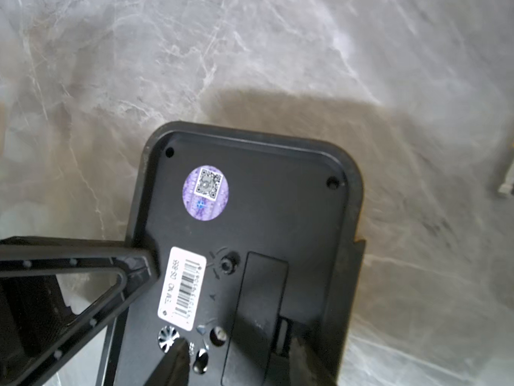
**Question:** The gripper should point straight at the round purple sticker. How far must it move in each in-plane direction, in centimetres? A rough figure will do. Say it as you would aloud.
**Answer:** Two centimetres left, then four centimetres up

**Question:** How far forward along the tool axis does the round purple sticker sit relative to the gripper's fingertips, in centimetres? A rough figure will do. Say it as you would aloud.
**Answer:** Five centimetres

